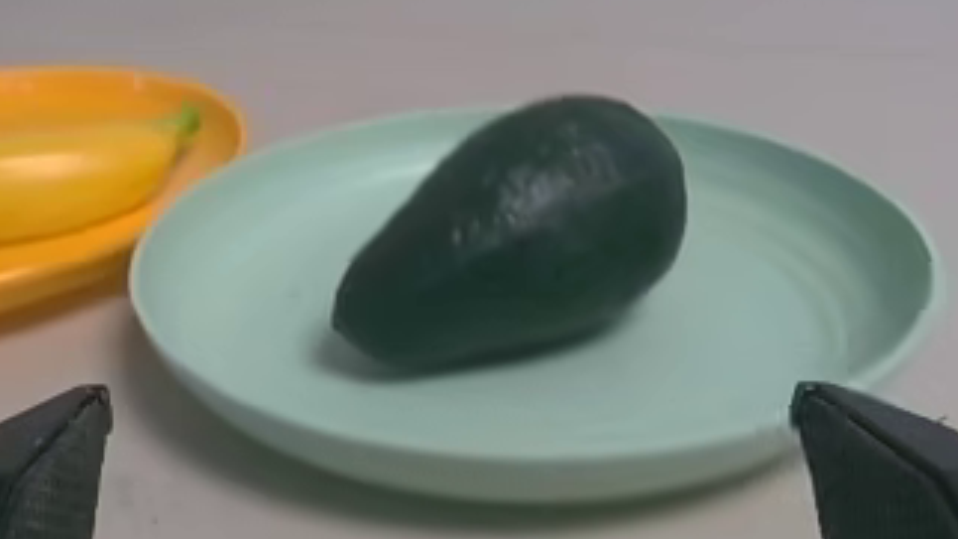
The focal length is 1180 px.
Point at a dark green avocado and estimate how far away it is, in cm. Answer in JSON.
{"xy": [545, 221], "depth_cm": 25.0}
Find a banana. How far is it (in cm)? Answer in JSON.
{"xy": [19, 186], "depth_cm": 34.3}
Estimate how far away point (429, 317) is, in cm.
25.3
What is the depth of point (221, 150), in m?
0.377
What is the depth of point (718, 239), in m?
0.324
